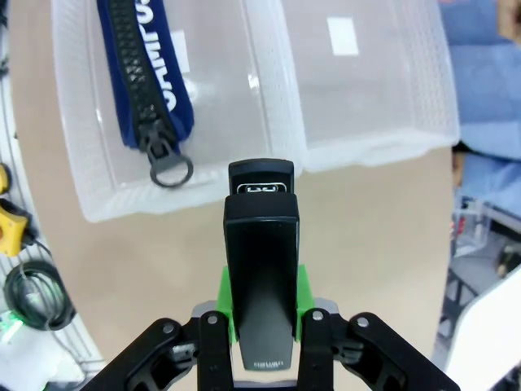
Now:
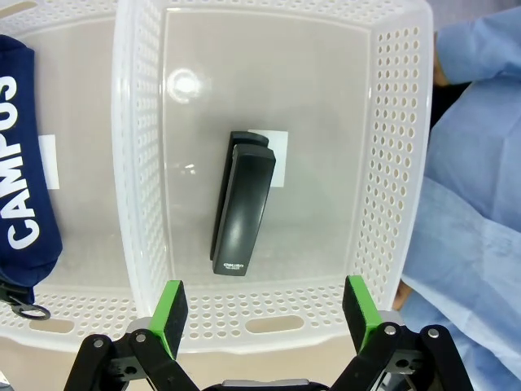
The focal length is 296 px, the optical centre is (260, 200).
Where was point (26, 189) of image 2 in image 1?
[164, 66]
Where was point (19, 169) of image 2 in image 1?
[157, 51]
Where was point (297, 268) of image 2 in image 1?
[382, 120]
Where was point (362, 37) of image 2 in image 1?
out of view
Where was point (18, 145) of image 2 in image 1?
[155, 33]
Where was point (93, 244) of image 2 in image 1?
[222, 116]
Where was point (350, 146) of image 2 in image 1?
[393, 28]
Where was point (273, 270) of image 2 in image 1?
[367, 123]
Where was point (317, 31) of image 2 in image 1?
out of view
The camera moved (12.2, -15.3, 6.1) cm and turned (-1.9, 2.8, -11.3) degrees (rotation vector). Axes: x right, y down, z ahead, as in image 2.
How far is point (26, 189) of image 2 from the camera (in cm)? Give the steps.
Same point in image 1: (164, 66)
Lens distortion: too large to triangulate
Estimated depth ≈ 20.0 cm
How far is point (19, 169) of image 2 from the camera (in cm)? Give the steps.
Same point in image 1: (157, 51)
Lens distortion: too large to triangulate
Estimated depth ≈ 19.1 cm
